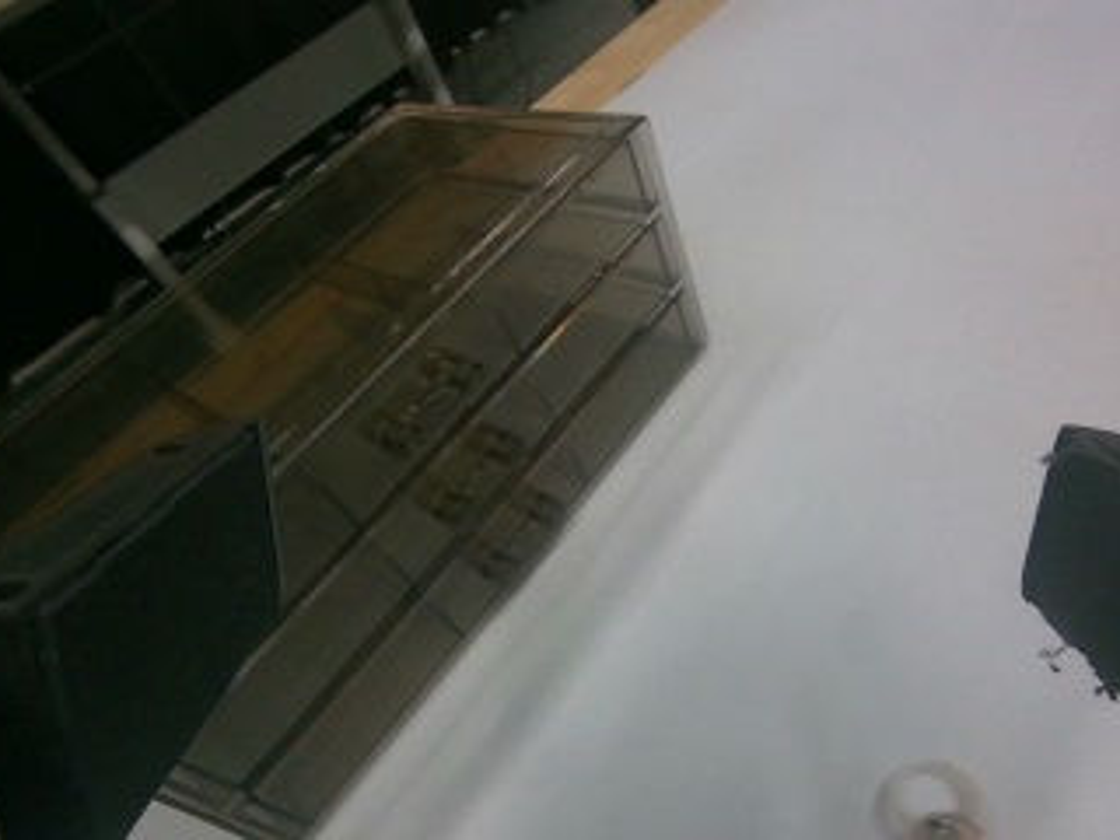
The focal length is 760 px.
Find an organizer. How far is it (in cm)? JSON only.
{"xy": [442, 323], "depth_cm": 21.5}
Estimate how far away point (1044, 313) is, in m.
0.275
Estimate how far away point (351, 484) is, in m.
0.206
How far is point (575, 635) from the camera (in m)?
0.250
